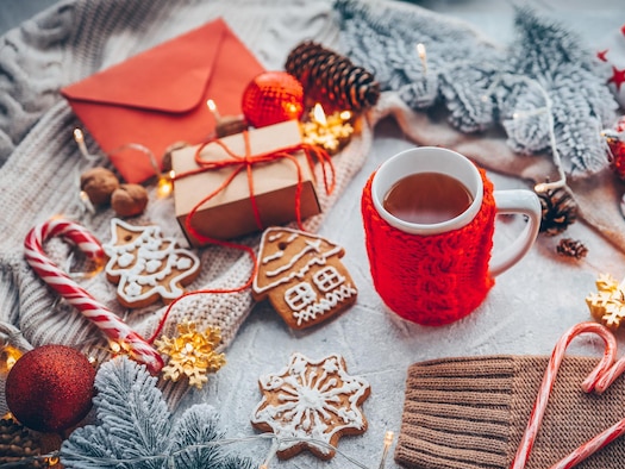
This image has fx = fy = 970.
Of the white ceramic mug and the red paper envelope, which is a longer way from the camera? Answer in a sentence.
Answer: Seen from the camera, of the white ceramic mug and the red paper envelope the further one is the red paper envelope.
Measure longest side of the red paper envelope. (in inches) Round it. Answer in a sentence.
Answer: The physical length of the red paper envelope comes to roughly 6 inches.
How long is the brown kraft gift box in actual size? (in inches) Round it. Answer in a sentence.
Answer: A ruler laid along the brown kraft gift box would read about 4 inches.
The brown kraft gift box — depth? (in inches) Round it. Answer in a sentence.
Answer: The camera sees the brown kraft gift box at a depth of 30 inches.
